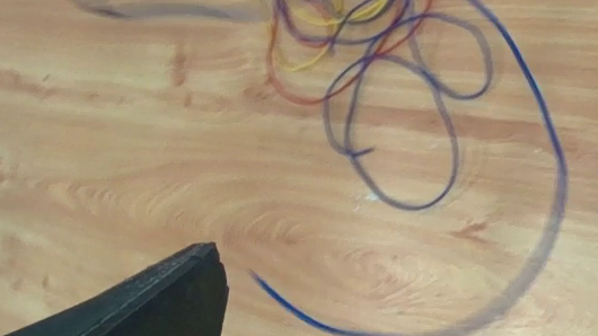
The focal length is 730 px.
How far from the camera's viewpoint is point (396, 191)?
0.465 metres

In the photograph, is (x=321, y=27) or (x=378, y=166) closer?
(x=378, y=166)

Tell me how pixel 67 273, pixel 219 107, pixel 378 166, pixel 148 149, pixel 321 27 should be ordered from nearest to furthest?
pixel 378 166 → pixel 321 27 → pixel 219 107 → pixel 148 149 → pixel 67 273

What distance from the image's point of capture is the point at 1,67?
29.33 inches

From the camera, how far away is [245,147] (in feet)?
1.796

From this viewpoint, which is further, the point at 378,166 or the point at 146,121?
the point at 146,121

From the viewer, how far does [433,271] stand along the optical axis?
0.442 m

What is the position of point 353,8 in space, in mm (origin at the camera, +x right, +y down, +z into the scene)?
(39, -109, 499)

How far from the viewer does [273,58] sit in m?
0.543

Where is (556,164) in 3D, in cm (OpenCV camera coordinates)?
(14.9, -0.2, 40.2)

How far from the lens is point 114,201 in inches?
24.58

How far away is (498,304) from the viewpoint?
414mm

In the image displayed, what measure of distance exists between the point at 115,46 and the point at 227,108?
14.4 centimetres

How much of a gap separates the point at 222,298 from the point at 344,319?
13.20 inches

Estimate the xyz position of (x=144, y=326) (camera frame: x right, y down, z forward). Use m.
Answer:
(-0.022, 0.023, 0.113)

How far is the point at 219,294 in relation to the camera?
150mm

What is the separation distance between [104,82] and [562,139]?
403 millimetres

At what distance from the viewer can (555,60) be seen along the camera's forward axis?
411mm

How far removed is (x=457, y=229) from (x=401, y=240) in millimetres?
40

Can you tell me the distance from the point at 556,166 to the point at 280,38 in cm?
23.2

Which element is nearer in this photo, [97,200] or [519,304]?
[519,304]

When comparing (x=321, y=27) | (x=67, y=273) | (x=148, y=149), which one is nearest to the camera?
(x=321, y=27)

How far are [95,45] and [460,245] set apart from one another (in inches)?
15.27
